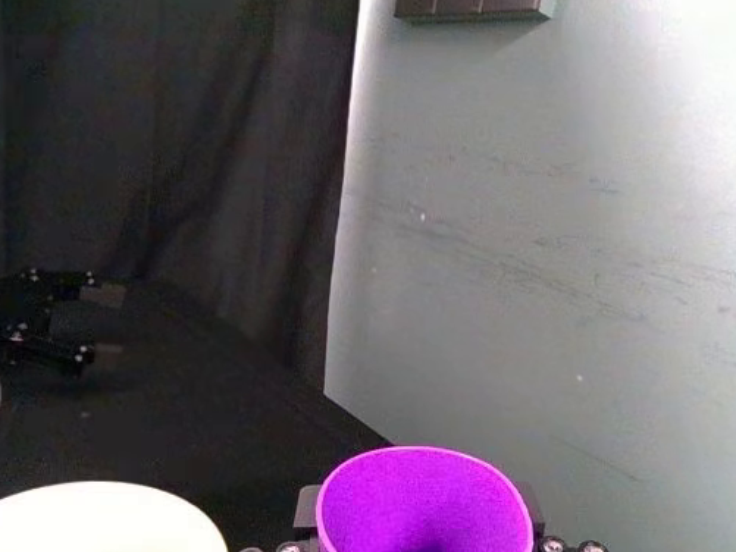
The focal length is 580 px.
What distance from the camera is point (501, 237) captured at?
803mm

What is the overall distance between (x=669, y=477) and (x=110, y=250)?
83.2cm

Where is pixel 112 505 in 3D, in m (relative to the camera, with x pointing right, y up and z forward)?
(-0.139, -0.125, 0.310)

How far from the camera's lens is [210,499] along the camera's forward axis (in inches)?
17.31

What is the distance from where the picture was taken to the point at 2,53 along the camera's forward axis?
762mm

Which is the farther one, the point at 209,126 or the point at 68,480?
the point at 209,126

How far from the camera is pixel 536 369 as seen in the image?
0.764m

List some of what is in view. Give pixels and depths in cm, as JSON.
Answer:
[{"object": "cup", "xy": [422, 538], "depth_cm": 15.8}]

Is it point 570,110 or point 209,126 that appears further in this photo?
point 209,126

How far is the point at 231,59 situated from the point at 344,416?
23.87 inches

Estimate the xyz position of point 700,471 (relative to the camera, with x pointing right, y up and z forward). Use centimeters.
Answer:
(36.3, -21.5, 61.7)

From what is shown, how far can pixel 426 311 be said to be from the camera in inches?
35.75

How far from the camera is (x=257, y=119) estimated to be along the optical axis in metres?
0.957

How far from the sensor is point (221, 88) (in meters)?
0.913

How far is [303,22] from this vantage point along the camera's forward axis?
93.8 centimetres

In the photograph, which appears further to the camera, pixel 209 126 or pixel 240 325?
pixel 240 325

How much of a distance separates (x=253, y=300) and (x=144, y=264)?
0.618 ft

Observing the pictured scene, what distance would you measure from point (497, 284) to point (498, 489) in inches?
26.82
